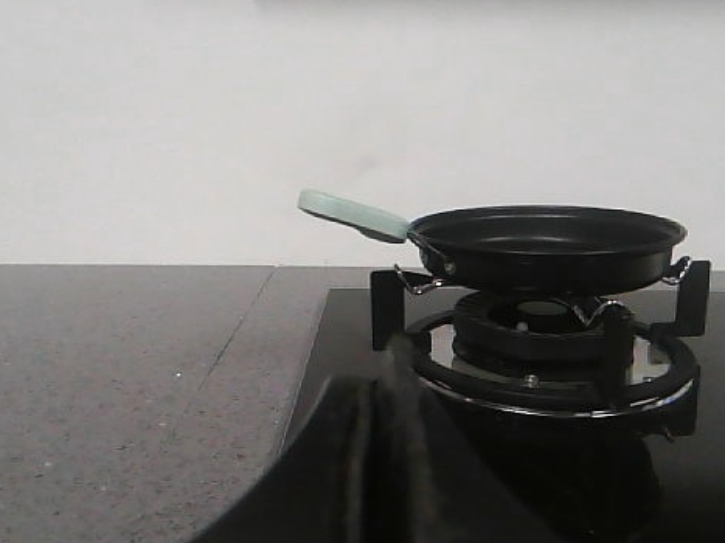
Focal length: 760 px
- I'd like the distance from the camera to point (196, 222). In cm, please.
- Approximately 75.7 cm.
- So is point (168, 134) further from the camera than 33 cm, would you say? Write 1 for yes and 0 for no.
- 1
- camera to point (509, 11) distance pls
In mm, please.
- 690 mm or so.
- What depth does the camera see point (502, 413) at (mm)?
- Looks like 400 mm.
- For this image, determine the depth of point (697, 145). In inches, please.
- Its depth is about 28.1 in.
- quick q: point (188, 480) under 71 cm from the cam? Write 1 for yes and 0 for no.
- 1
